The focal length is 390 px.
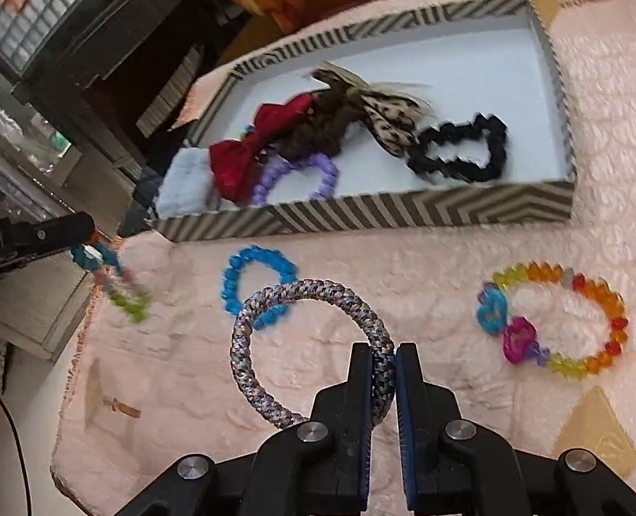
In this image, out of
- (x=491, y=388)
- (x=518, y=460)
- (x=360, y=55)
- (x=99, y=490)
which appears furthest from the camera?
(x=360, y=55)

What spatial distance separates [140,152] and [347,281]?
0.48 m

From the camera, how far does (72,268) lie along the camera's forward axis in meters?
1.93

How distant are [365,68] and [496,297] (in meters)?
0.27

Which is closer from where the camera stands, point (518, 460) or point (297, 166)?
point (518, 460)

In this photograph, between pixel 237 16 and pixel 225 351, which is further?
pixel 237 16

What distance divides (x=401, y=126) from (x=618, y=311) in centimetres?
18.6

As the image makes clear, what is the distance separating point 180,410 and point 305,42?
0.36 meters

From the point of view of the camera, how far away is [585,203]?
0.587 ft

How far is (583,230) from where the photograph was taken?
0.568 ft

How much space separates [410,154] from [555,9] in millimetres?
237

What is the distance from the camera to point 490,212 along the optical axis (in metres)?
0.19

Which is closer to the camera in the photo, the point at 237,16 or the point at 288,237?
the point at 288,237

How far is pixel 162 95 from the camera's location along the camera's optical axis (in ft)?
1.92

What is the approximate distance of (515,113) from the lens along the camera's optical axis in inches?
9.04

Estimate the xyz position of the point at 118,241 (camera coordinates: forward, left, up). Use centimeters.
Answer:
(40.8, 23.4, 1.8)

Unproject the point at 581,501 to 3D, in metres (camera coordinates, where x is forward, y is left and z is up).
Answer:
(0.044, -0.043, -0.043)

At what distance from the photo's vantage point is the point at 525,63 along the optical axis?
0.25m

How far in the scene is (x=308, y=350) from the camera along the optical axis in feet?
0.73

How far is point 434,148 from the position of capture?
0.25 m

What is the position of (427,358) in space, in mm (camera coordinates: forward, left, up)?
(185, -54, -51)

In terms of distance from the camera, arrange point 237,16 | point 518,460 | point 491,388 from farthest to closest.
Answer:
point 237,16 > point 491,388 > point 518,460

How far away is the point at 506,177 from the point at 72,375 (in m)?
0.44
